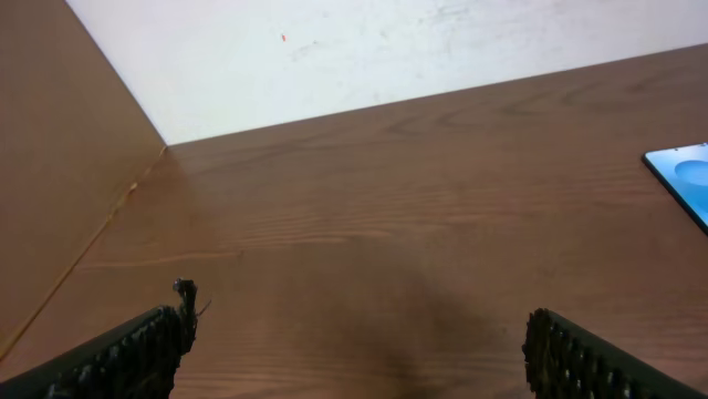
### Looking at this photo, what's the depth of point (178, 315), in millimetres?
97 mm

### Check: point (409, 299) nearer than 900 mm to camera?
yes

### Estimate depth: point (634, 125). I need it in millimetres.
509 mm

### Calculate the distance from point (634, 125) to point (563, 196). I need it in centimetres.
18.5 cm

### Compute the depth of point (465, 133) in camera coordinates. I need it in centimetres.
59.0 cm

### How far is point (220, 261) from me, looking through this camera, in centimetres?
50.7 cm

